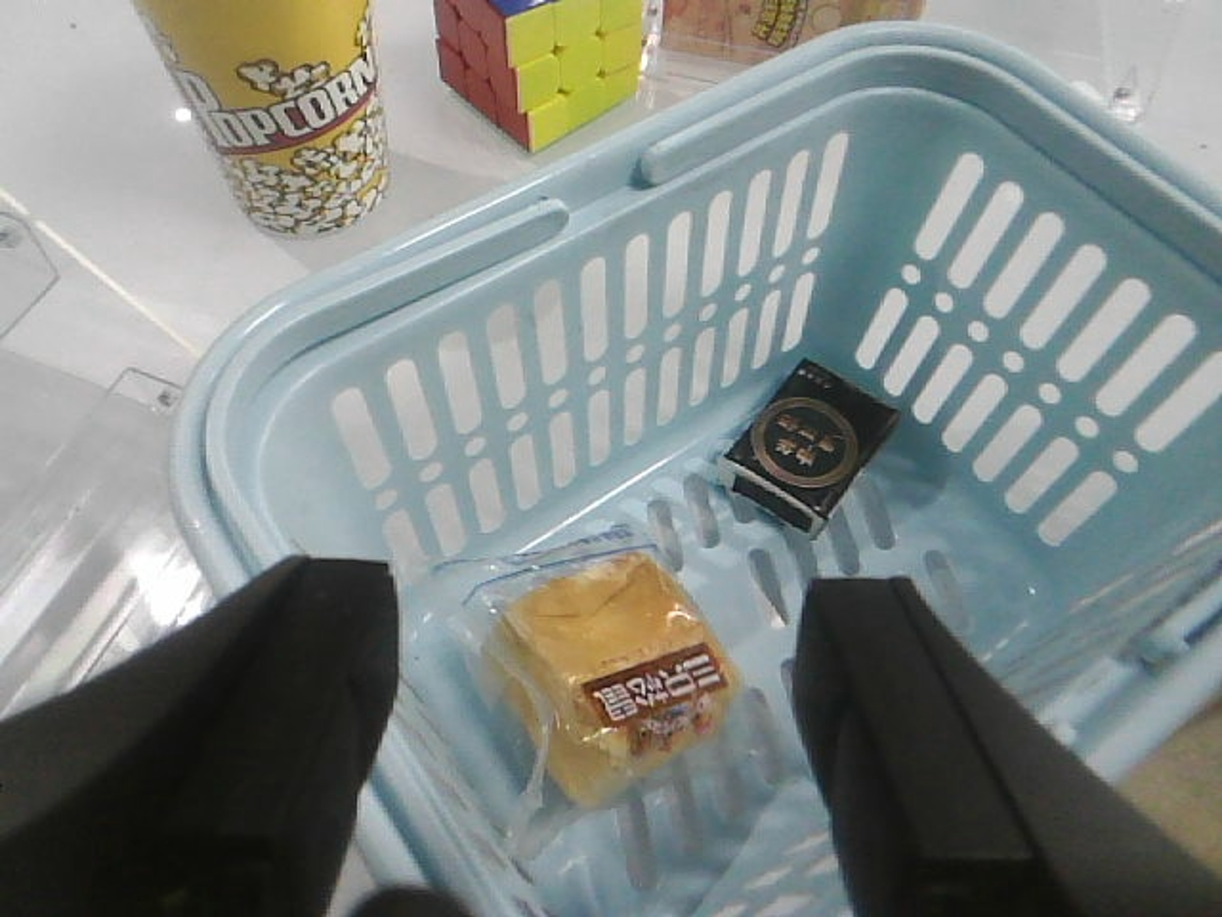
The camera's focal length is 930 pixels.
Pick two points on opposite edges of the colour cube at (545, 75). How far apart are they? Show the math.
Actual size ~ 12.0 cm
Opposite edges: (442, 75), (636, 75)
Apparent size = 636 - 442 = 194 px
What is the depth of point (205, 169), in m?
0.554
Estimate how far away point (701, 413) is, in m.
0.448
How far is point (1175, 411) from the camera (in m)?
0.331
